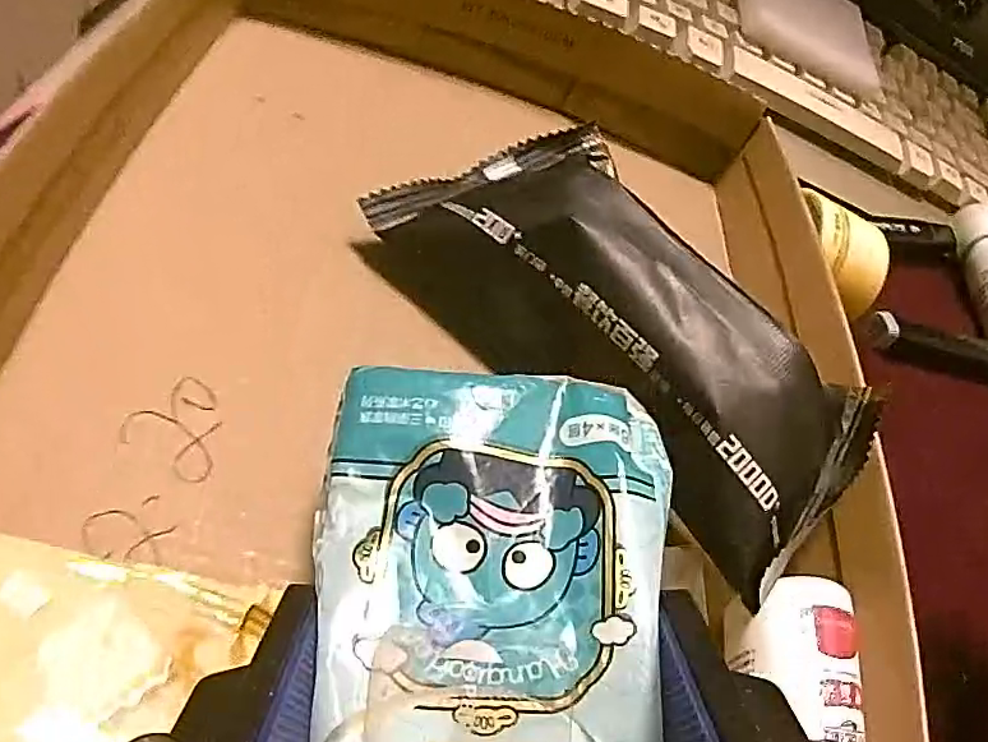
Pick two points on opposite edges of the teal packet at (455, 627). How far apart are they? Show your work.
Physical size ≈ 4.9 cm
Opposite edges: (315, 620), (658, 639)
Size in pixels = sqrt((658 - 315)^2 + (639 - 620)^2) = 344 px
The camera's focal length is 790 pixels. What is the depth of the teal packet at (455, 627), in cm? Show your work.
Depth = focal length * physical size / size in pixels = 790 * 4.9 / 344 = 11.3 cm
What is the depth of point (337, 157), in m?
0.221
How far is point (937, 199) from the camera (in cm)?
35.9
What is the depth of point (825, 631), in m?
0.149
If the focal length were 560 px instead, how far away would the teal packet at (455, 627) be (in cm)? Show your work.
Depth = focal length * physical size / size in pixels = 560 * 4.9 / 344 = 8.0 cm
